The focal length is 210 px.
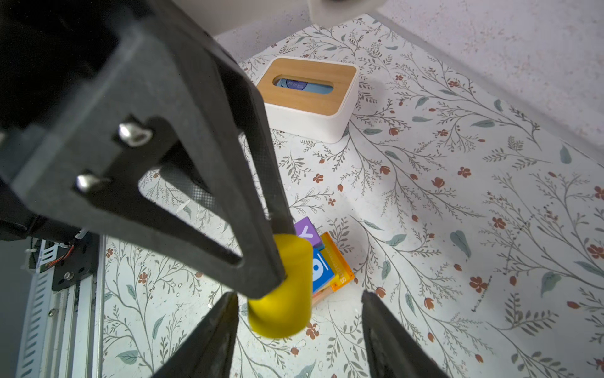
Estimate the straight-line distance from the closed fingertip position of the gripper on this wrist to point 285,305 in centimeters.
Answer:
1.5

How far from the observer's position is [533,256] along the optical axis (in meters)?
0.246

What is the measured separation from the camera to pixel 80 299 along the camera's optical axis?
331 millimetres

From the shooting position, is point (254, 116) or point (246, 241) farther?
point (254, 116)

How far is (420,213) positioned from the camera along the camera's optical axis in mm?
292

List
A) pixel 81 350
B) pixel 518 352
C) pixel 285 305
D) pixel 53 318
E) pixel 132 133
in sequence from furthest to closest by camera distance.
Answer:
pixel 53 318, pixel 81 350, pixel 518 352, pixel 285 305, pixel 132 133

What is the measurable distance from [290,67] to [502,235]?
403 mm

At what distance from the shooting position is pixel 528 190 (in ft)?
0.914

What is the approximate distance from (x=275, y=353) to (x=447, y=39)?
0.602 m

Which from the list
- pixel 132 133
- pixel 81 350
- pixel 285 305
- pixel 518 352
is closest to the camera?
pixel 132 133

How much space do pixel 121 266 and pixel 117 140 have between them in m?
0.403

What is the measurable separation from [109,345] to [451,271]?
0.465 meters

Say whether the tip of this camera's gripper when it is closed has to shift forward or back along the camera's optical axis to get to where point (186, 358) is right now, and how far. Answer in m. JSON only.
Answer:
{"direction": "back", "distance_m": 0.035}

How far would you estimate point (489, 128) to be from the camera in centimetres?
32.9

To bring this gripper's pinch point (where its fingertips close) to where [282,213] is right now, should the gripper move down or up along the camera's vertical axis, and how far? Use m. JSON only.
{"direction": "up", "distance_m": 0.036}

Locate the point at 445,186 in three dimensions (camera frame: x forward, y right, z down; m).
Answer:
(0.302, 0.208, 0.004)

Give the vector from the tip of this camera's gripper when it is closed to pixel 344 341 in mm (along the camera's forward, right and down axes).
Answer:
(150, 52, 122)

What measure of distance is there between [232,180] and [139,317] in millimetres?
368

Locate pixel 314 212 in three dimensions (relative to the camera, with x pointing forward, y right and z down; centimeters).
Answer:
(32.3, 2.1, 4.1)

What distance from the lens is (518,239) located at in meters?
0.257

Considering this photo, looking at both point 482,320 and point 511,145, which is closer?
point 482,320

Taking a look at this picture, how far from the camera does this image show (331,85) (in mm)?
364

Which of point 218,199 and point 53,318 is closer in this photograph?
point 218,199

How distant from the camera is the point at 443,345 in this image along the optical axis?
22.7cm

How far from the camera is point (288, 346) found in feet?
0.829

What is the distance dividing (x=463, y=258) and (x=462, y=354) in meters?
0.095

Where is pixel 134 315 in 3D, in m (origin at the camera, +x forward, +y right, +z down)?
(0.305, -0.241, 0.179)
